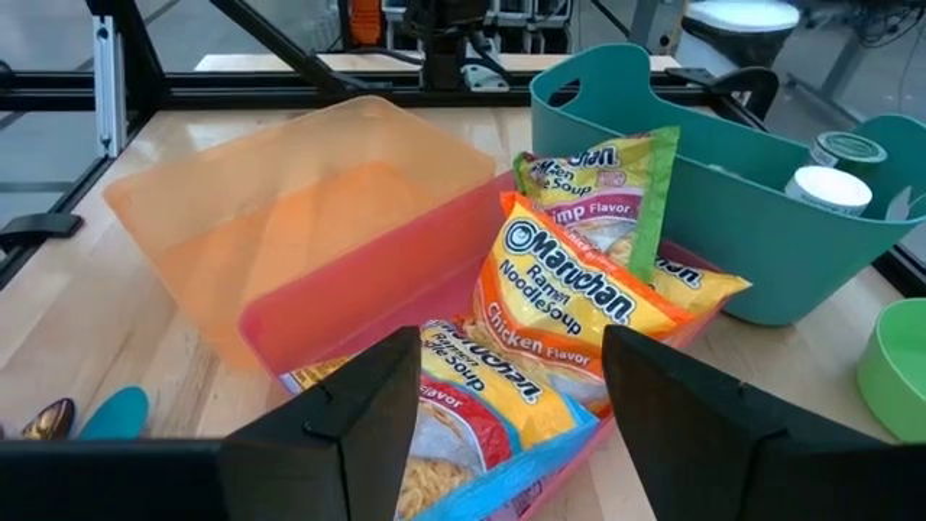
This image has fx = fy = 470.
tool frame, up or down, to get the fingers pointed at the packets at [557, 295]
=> down
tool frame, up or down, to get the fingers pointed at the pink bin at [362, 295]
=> down
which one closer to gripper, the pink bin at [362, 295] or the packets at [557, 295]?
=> packets
